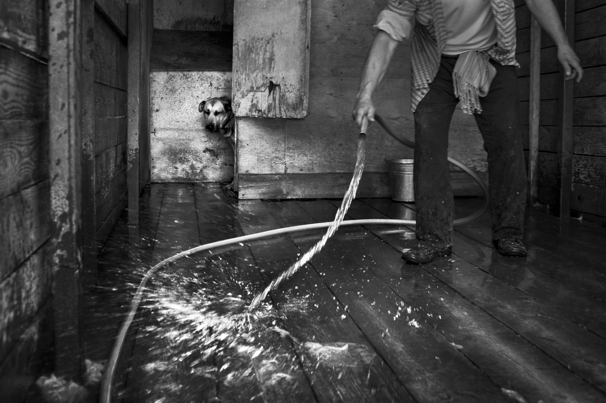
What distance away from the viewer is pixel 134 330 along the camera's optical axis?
1.70 m

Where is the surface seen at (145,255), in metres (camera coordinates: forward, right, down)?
(2.58, -0.70, 0.24)

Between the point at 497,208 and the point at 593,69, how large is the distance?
54.8 inches

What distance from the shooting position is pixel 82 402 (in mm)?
1270

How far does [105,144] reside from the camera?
2807 mm

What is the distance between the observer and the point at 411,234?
3.17m

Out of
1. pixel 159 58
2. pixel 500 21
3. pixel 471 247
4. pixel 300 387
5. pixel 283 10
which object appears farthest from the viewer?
pixel 159 58

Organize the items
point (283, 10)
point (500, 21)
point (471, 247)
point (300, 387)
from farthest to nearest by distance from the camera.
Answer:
point (283, 10) → point (471, 247) → point (500, 21) → point (300, 387)

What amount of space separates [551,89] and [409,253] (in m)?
2.05

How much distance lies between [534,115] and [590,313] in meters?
2.44

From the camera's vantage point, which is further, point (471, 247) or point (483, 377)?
point (471, 247)

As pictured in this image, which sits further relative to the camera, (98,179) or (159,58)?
(159,58)

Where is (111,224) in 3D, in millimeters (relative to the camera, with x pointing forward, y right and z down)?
(3043, -1002, 123)

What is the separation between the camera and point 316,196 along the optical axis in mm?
4445

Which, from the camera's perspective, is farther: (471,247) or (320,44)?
(320,44)

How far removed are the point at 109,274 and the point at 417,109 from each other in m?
1.46

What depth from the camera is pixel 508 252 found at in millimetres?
2650

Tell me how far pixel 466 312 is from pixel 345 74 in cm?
278

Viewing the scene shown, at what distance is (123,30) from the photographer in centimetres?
312

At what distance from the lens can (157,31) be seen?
5441 millimetres

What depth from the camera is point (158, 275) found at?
7.45ft

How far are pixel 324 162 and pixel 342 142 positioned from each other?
0.66ft

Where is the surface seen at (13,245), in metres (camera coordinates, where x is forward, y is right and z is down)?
(1.19, -0.59, 0.09)
